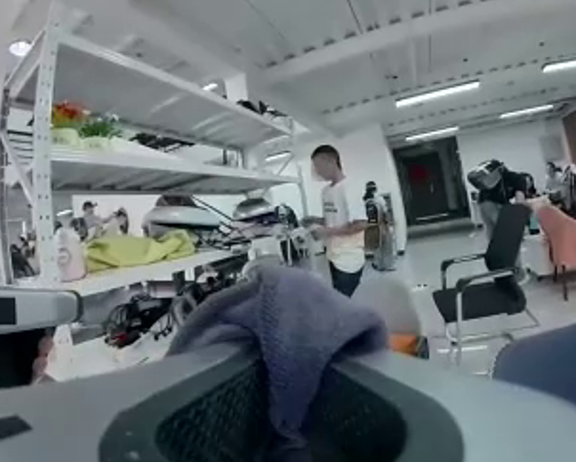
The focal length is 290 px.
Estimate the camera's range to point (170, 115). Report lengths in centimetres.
161.8 centimetres, roughly.
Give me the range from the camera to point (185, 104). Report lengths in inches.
Depth: 58.5 inches.
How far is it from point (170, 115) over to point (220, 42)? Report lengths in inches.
About 52.4 inches apart.
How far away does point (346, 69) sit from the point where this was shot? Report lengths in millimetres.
The camera is 3345 millimetres from point (346, 69).
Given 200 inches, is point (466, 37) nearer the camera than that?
Yes.
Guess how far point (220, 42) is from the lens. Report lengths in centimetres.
Point (220, 42) sits about 237.6 centimetres away.
